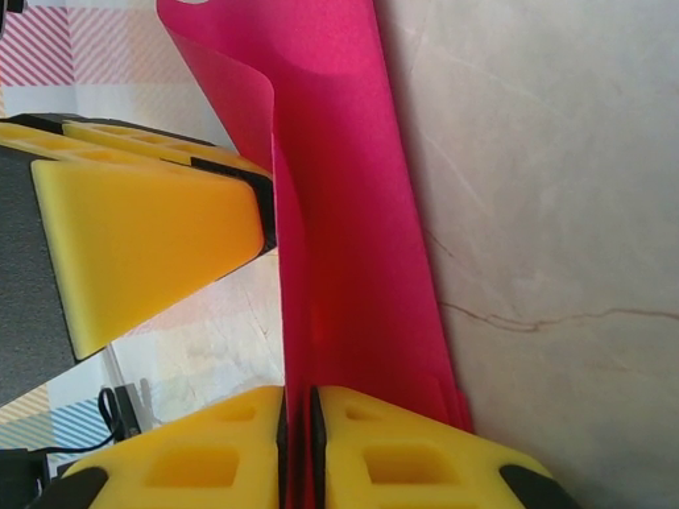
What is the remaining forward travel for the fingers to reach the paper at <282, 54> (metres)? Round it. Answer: 0.04
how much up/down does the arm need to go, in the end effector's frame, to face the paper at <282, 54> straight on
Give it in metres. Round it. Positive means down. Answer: -0.06
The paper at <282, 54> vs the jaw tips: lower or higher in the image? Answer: higher
